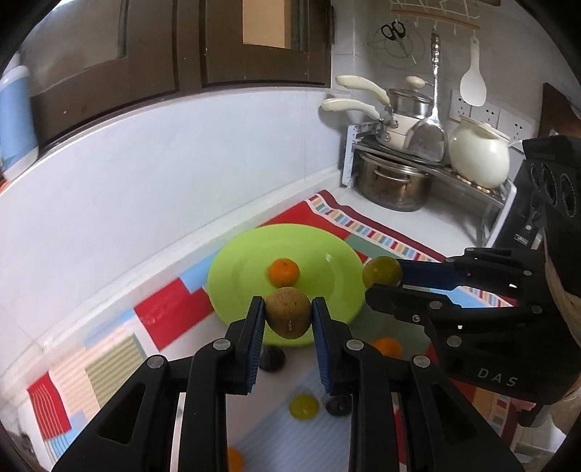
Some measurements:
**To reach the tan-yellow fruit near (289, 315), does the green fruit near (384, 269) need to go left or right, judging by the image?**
left

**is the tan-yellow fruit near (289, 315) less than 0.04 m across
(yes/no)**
yes

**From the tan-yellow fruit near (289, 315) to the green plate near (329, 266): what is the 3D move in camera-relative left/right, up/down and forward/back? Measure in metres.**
right 0.061 m; up 0.004 m; forward 0.220 m

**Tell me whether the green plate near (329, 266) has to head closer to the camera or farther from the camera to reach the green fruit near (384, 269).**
closer

